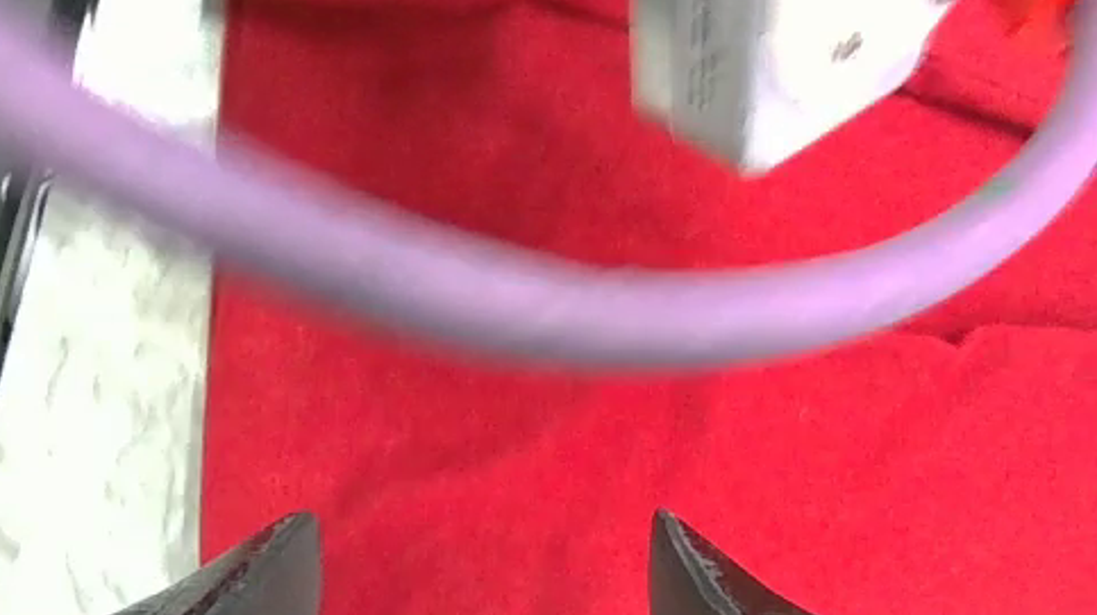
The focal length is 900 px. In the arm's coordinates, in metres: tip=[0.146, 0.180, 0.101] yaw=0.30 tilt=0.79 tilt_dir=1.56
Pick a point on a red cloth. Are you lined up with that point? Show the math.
Red cloth: at (995, 470)
Spot straight below the gripper: (392, 451)
Offset right in the image ≈ 0.200 m
Offset up in the image ≈ -0.016 m
Image right, in the arm's axes = (cos(yaw), sin(yaw)) = (cos(0.30), sin(0.30)) = (0.955, 0.296)
Image up, in the arm's axes = (-sin(yaw), cos(yaw)) = (-0.296, 0.955)
Move = offset right × image right + offset up × image up = 0.200 × (0.955, 0.296) + (-0.016) × (-0.296, 0.955) = (0.196, 0.044) m
Target = tip + move = (0.146, 0.180) + (0.196, 0.044) = (0.342, 0.224) m
Distance to move = √(0.196² + 0.044²) = 0.201 m
Lined up (within 0.02 m)? 0.201 ≥ 0.02, so no
